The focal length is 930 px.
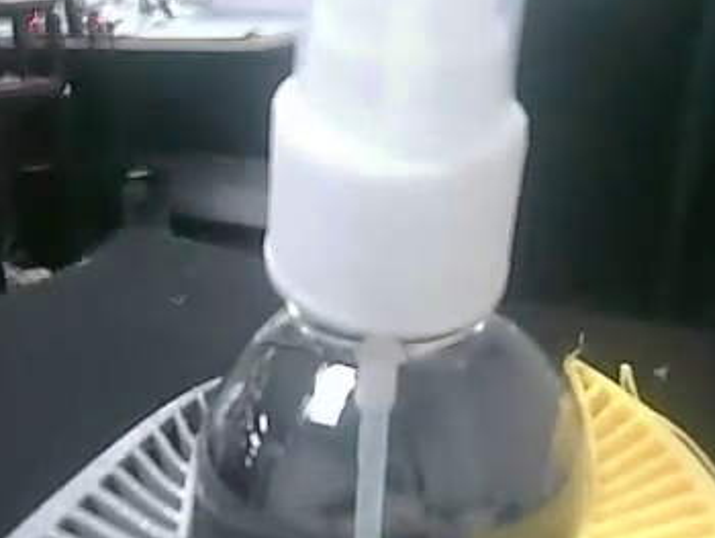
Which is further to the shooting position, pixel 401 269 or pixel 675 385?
pixel 675 385

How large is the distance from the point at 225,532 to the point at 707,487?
0.050 metres

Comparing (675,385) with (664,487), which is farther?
(675,385)

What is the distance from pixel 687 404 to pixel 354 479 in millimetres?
320

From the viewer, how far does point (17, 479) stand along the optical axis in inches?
13.75

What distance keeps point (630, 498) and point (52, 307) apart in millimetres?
444

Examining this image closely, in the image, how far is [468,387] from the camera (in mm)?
92

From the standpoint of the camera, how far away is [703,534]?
9.4 cm

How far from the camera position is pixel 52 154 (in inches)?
87.04

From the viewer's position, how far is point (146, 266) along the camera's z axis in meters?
0.554

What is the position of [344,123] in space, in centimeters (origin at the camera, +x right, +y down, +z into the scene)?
(-0.1, -1.3, 8.3)

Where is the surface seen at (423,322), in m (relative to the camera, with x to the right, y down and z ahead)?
(0.006, 0.005, 0.088)

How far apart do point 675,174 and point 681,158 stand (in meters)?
0.013

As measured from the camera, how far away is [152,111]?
213.8 cm

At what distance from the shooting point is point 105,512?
0.320 ft

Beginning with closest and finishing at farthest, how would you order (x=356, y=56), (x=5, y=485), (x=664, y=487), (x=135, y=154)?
(x=356, y=56) → (x=664, y=487) → (x=5, y=485) → (x=135, y=154)

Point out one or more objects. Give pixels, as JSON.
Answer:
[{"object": "clear bottle", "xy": [393, 498]}]

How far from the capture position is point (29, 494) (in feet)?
1.116
